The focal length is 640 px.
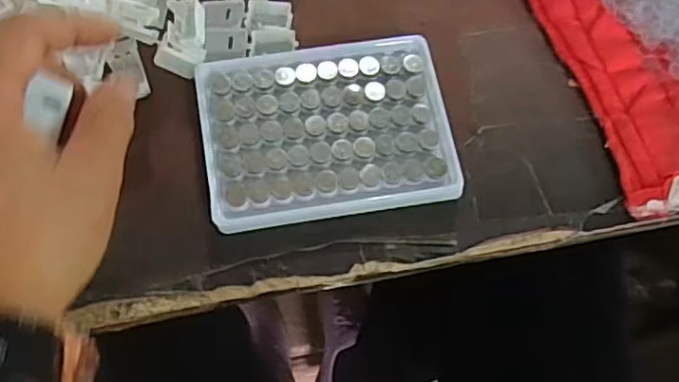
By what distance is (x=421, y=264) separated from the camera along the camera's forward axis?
335 millimetres

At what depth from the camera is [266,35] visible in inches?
14.56

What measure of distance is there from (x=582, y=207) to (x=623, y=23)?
122 mm

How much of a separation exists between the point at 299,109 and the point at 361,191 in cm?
5.6

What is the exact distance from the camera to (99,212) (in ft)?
0.779

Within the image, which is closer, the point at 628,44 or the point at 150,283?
the point at 150,283

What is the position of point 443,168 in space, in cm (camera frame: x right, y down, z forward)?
(5.4, -1.2, 34.0)

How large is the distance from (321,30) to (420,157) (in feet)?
0.339

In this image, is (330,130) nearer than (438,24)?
Yes

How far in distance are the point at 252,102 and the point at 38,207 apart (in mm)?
152

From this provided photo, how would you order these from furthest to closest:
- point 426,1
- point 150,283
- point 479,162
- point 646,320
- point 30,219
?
point 646,320, point 426,1, point 479,162, point 150,283, point 30,219

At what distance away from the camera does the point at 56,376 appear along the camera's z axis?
0.211m

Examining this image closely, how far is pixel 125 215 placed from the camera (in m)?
0.327

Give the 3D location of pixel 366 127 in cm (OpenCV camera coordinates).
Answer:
(1.4, -3.4, 34.4)

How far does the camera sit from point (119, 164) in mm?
249

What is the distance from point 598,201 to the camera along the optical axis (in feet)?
1.166

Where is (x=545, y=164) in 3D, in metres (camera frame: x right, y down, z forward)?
(0.113, -0.014, 0.359)

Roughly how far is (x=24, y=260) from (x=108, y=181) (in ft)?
0.147

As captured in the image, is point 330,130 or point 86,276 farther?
point 330,130

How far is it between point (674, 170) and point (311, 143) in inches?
7.77

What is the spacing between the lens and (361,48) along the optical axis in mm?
360

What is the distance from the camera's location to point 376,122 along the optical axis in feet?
1.134

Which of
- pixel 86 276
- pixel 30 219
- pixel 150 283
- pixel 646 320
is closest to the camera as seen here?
pixel 30 219
